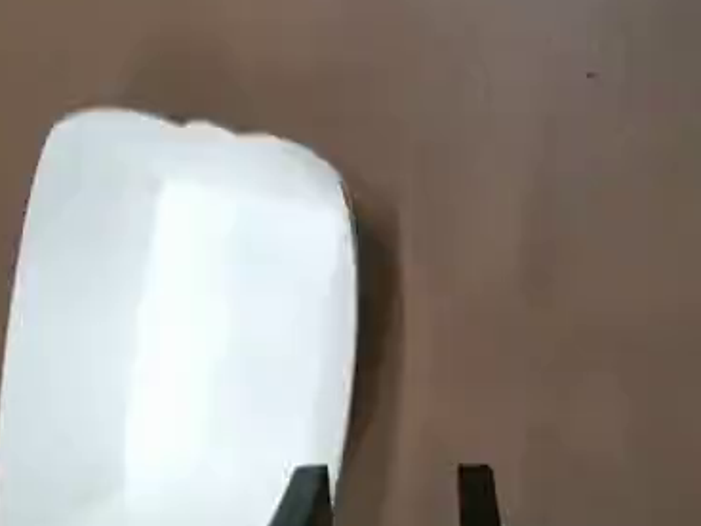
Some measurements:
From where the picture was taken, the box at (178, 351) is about ten inches away.
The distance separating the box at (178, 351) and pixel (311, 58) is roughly four inches.
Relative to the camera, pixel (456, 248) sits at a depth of nine inches.
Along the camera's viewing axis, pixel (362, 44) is nine inches out.
